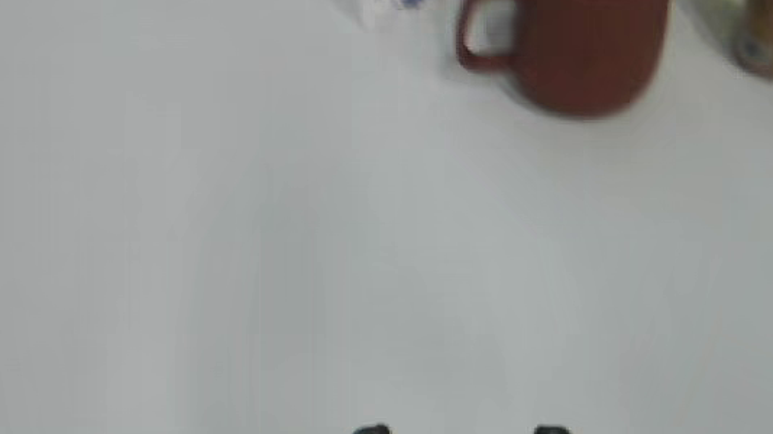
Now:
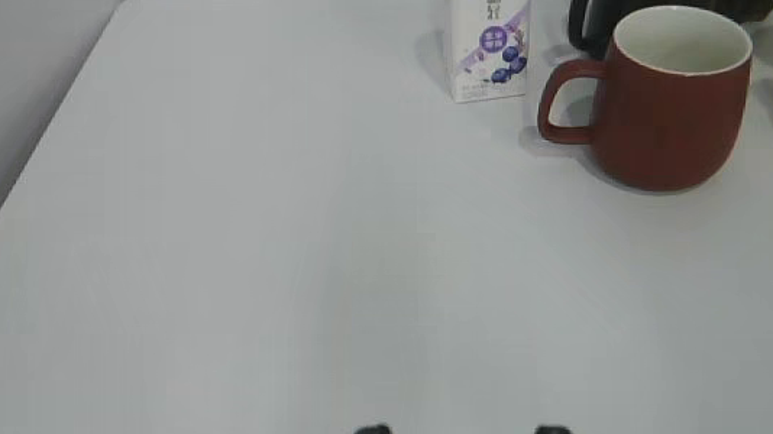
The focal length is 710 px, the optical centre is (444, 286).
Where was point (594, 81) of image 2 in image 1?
[510, 2]
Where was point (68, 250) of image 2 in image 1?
out of view
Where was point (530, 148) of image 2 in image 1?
[449, 75]
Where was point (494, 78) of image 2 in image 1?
[404, 1]
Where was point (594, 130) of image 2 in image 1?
[515, 56]
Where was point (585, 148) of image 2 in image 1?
[507, 74]
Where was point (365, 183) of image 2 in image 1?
[275, 129]
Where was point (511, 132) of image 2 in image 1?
[427, 59]
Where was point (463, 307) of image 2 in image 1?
[392, 259]
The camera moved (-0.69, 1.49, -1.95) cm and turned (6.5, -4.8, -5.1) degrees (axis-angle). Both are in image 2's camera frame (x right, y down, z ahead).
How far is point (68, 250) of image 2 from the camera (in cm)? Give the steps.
Match in image 1: out of view, so can't triangulate
Depth by eye ≈ 42.0 cm
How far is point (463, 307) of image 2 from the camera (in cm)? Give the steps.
Match in image 1: (392, 259)
Lens distortion: small
Without the rotation = (392, 259) rotated by (-6.5, 4.8, 5.1) degrees = (451, 338)
Shift in y = 338 − 307 = 31 px
Pixels from centre = 338 − 286 = 52 px
Depth = (focal length × move down − pixels from centre × move ahead) / shift = (710 × 1.49 − 52 × (-1.95)) / 31 = (1057.9 − (-101.4)) / 31 = 1159.3 / 31 = 37.4 cm
